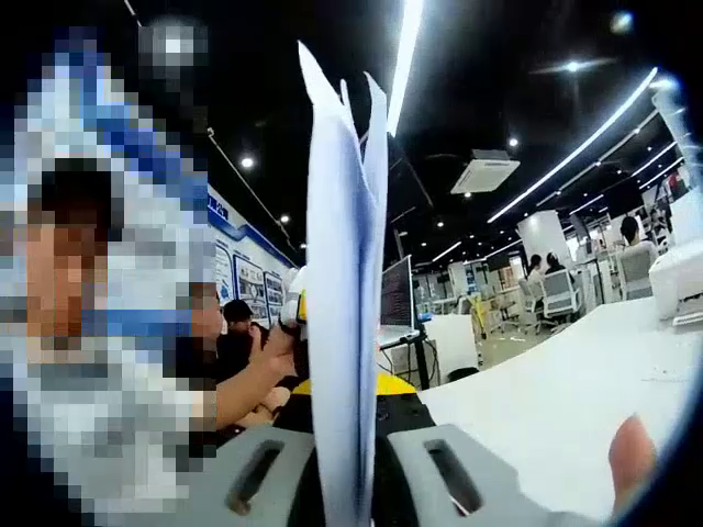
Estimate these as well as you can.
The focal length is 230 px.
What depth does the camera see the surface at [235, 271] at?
259 cm
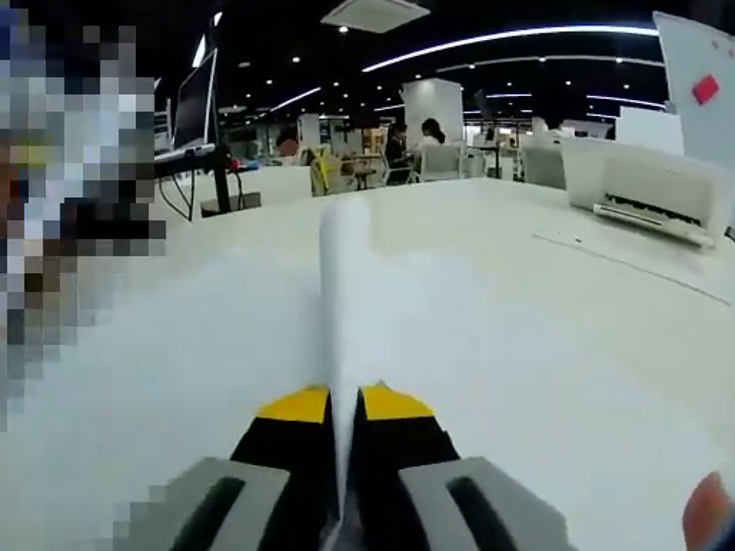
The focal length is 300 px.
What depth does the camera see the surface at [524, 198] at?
59 cm
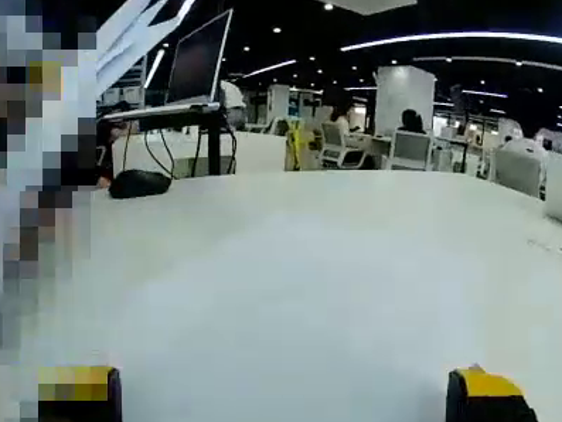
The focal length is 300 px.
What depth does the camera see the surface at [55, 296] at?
16 cm
